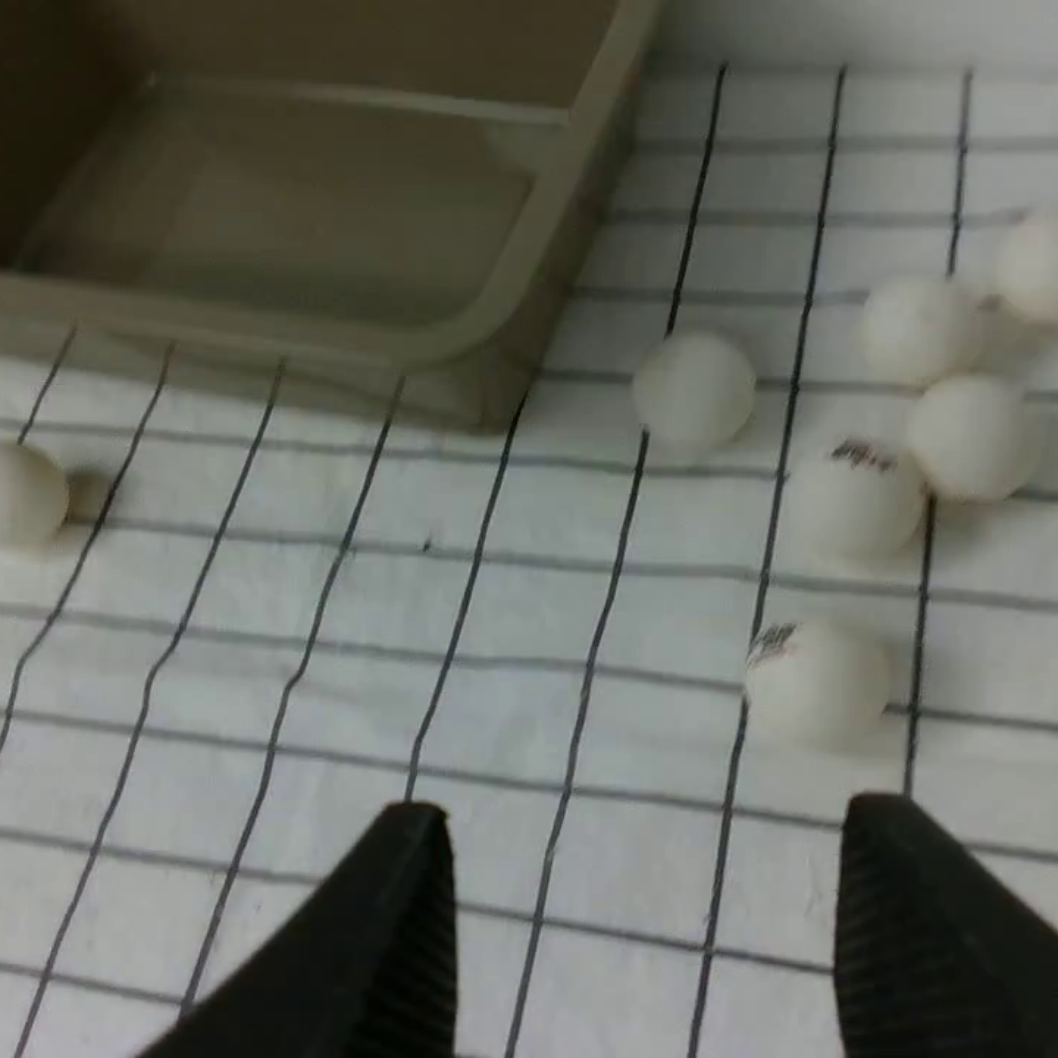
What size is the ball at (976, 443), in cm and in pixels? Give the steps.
Real span ≈ 3.9 cm
Endpoints: (942, 381), (1006, 496)
Apparent span = √((1006 − 942)² + (496 − 381)²) = 132 px
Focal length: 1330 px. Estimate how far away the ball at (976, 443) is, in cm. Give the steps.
Depth = focal length × real span / apparent span = 1330 × 3.9 / 132 = 39.3 cm
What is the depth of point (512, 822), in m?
0.388
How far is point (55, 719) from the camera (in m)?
0.440
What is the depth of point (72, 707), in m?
0.442
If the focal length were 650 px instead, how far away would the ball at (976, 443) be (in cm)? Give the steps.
Depth = focal length × real span / apparent span = 650 × 3.9 / 132 = 19.2 cm
